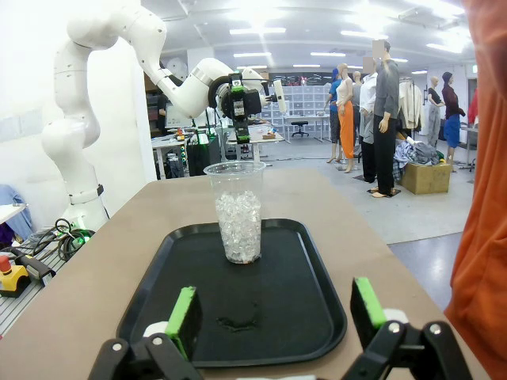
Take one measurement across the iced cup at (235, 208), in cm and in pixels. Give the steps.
Physical size ≈ 15.1 cm
Endpoints: (235, 161), (235, 262)
Size in pixels = 262 - 161 = 101 px
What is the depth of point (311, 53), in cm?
518.4
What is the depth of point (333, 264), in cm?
39.8
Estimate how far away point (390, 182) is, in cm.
319.3
